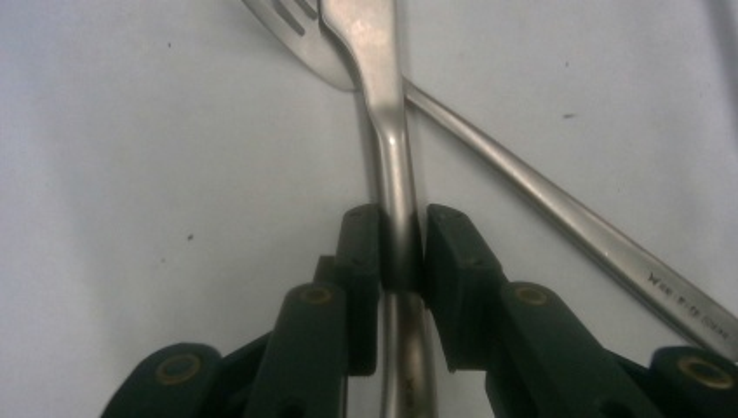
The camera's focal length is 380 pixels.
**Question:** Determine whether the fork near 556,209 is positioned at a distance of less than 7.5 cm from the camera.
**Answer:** No.

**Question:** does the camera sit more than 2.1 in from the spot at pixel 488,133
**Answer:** Yes.

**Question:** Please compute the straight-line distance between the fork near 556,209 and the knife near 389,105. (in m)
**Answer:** 0.058 m.

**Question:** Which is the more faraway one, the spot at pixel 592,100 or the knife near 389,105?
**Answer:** The spot at pixel 592,100.

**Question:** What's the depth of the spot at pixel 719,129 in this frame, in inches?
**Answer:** 4.4 in.

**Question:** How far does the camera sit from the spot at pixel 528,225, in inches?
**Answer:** 4.4 in.

